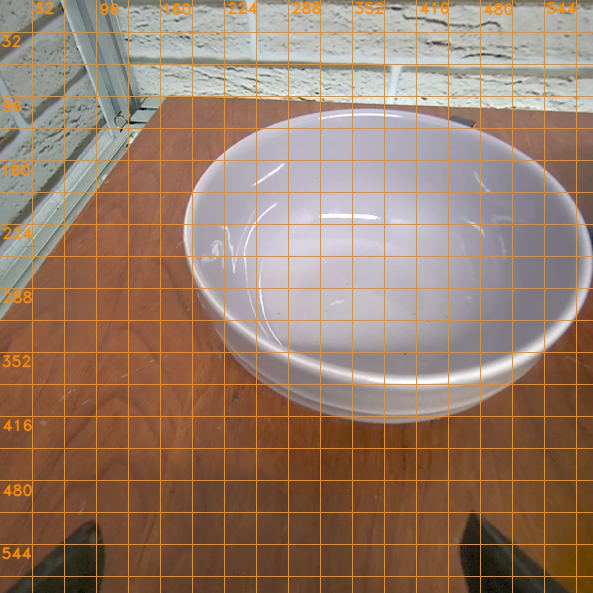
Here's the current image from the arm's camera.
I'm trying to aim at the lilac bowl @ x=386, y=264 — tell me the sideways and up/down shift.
2.3 inches right and 1.0 inches up
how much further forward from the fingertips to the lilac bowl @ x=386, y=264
5.3 inches
